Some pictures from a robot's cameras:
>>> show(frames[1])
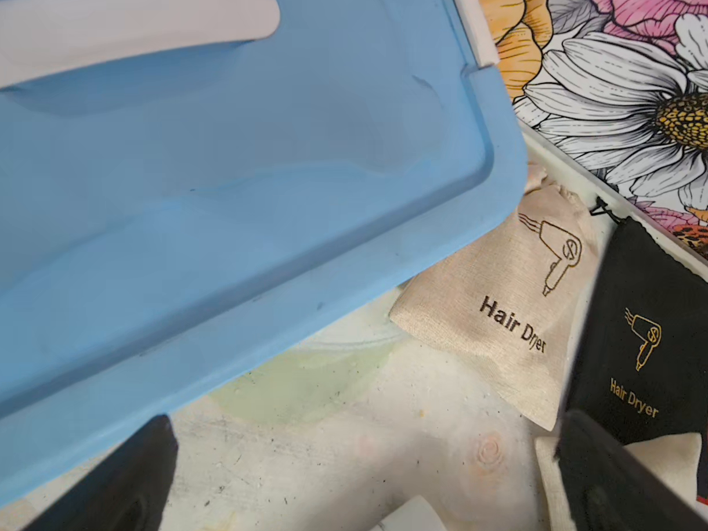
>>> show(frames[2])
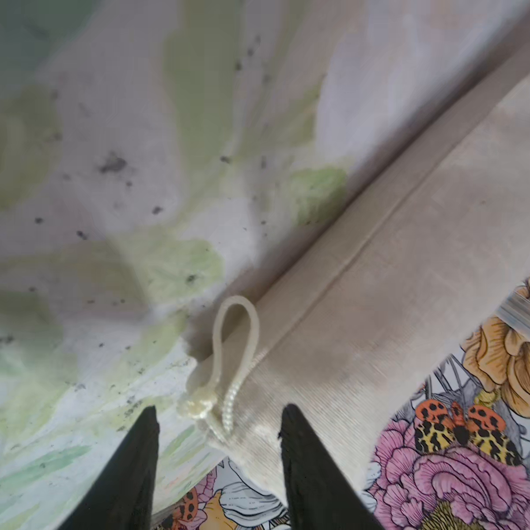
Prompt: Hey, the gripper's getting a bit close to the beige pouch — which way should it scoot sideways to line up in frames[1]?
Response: right

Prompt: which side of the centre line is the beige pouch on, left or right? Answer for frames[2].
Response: right

